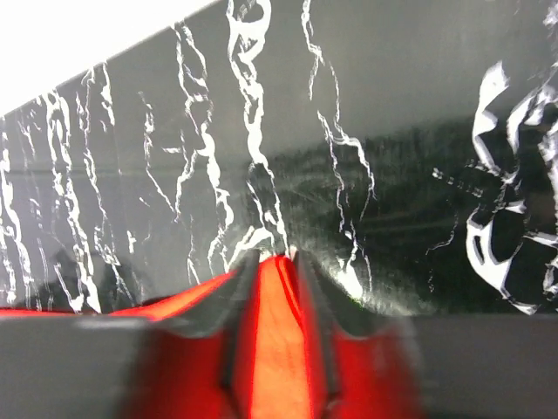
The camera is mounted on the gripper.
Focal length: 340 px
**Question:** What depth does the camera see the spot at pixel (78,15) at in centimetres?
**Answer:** 24.7 cm

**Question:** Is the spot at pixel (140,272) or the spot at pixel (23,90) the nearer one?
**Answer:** The spot at pixel (140,272)

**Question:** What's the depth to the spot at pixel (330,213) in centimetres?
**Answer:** 15.9 cm

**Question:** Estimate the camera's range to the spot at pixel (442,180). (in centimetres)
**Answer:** 13.1 cm

